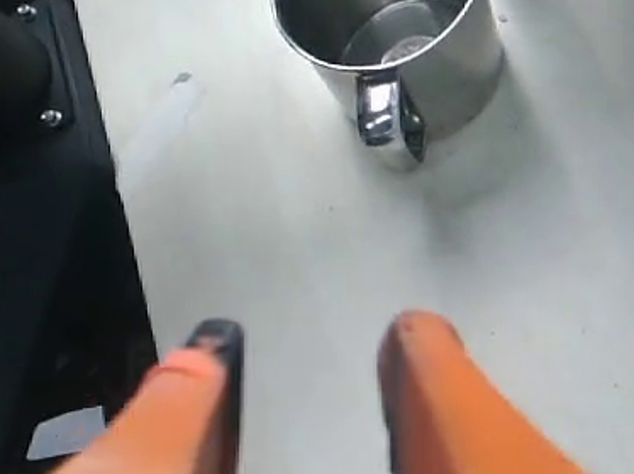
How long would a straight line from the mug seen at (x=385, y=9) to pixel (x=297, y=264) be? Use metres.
0.13 metres.
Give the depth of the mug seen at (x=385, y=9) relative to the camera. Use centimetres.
39 centimetres.
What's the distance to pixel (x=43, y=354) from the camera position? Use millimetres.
424 millimetres.
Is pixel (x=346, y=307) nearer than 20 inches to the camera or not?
Yes.
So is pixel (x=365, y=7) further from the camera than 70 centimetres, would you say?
No.
